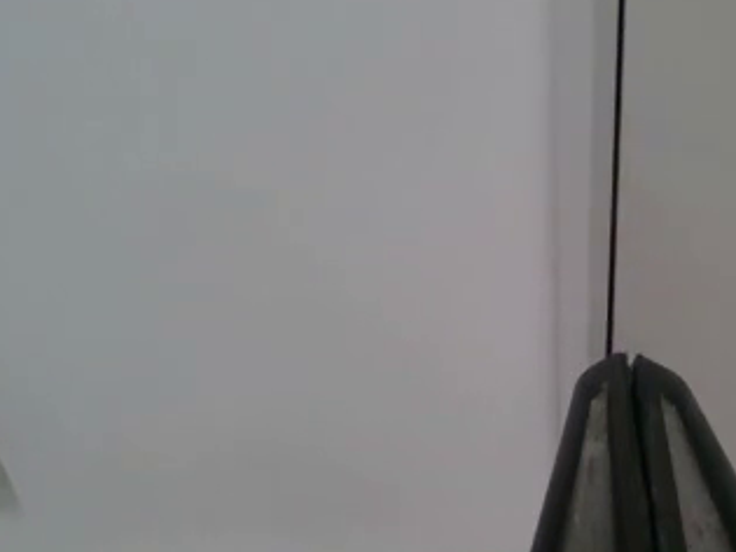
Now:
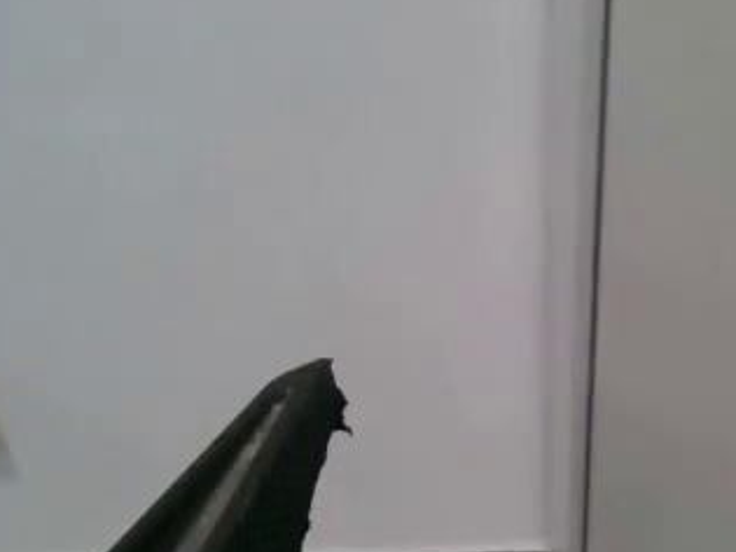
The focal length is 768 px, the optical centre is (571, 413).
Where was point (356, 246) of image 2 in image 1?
[355, 275]
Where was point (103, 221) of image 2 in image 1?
[89, 256]
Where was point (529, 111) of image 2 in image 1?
[534, 131]
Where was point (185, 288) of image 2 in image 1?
[179, 322]
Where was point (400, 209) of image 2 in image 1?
[400, 236]
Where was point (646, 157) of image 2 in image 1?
[666, 243]
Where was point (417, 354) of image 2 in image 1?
[423, 380]
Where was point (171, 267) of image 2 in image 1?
[163, 301]
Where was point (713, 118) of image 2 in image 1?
out of view
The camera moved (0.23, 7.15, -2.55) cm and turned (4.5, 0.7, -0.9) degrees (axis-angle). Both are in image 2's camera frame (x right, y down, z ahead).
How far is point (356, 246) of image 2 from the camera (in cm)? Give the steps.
Same point in image 1: (355, 275)
Lens distortion: small
Corrected for the turn = (355, 275) rotated by (-4.5, -0.7, 0.9) degrees = (349, 333)
Disparity in y = 333 − 246 = 87 px
Pixels from centre = 333 − 413 = -80 px
Depth = (focal length × move down − pixels from centre × move ahead) ÷ disparity = (768 × 7.15 − (-80) × (-2.55)) ÷ 87 = (5491.2 − 204) ÷ 87 = 5287.2 ÷ 87 = 60.8 cm
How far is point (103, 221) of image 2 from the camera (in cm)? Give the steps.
Same point in image 1: (89, 256)
Lens distortion: small
Corrected for the turn = (89, 256) rotated by (-4.5, -0.7, 0.9) degrees = (84, 309)
Disparity in y = 309 − 221 = 88 px
Pixels from centre = 309 − 413 = -104 px
Depth = (focal length × move down − pixels from centre × move ahead) ÷ disparity = (768 × 7.15 − (-104) × (-2.55)) ÷ 88 = (5491.2 − 265.2) ÷ 88 = 5226 ÷ 88 = 59.4 cm
